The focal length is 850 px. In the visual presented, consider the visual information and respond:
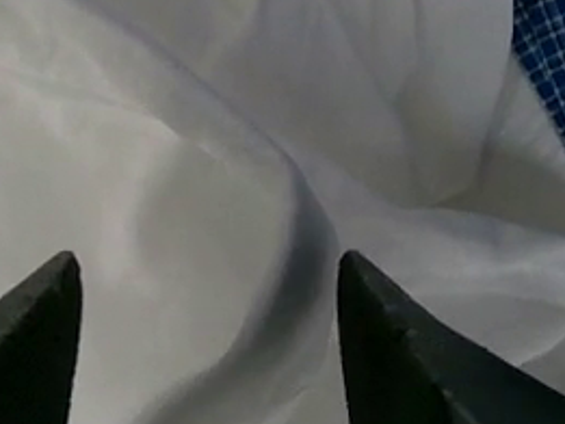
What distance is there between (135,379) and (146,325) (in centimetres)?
1.3

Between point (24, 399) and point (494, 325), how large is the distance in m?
0.13

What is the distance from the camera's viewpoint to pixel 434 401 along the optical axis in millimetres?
89

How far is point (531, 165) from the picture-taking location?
24.9cm

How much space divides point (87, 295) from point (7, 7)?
2.68 inches

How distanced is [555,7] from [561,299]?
0.08 metres

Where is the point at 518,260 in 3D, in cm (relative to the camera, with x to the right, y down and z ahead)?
(5.5, 1.1, 20.5)

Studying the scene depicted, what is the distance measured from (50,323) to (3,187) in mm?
72

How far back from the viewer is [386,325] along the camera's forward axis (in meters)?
0.11

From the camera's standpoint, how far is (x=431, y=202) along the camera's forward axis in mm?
254

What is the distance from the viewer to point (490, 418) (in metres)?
0.08

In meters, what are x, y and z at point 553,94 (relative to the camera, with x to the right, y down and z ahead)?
(0.075, -0.033, 0.240)

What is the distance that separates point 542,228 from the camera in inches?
9.94

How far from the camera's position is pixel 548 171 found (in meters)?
0.25

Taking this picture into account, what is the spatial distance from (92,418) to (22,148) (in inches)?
2.51

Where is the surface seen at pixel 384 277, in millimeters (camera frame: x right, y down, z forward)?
(16, 10, 137)

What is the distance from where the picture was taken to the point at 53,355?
119 mm

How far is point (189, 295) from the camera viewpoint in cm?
18.8
